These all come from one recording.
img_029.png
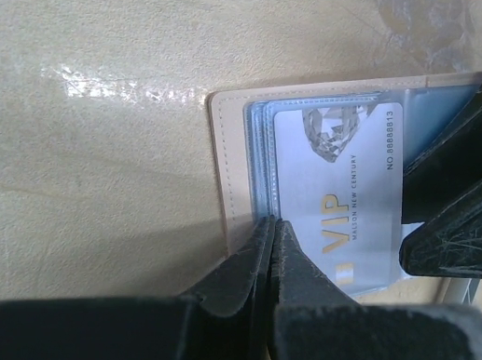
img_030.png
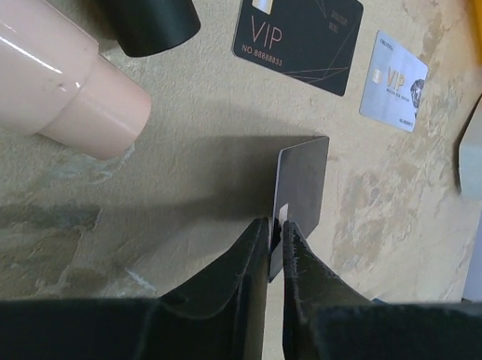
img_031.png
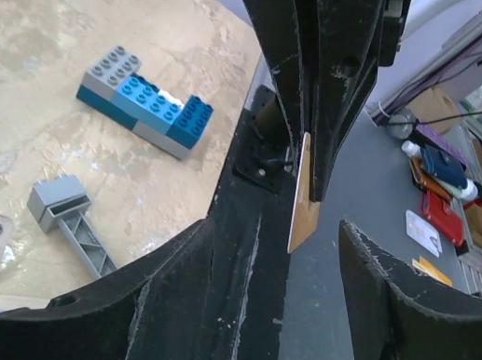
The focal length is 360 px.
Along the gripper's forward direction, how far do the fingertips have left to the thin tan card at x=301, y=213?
2.8 cm
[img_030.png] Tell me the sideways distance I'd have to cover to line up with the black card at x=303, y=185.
1.2 cm to the right
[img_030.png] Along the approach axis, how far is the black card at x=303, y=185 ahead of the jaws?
2.8 cm
